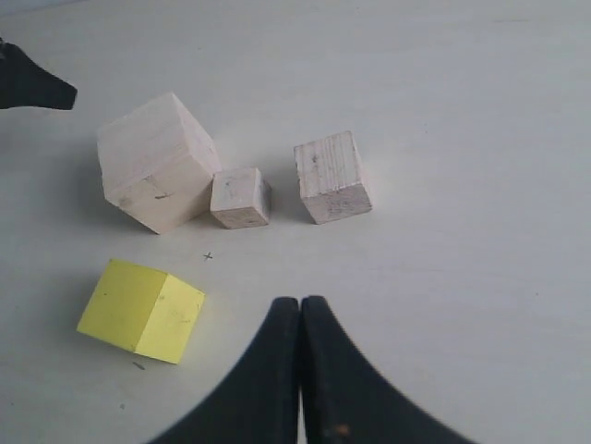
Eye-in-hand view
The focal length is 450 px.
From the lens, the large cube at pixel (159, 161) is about 372 millimetres away.
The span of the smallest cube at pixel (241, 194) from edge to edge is 51 millimetres.
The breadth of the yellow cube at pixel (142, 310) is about 82 millimetres.
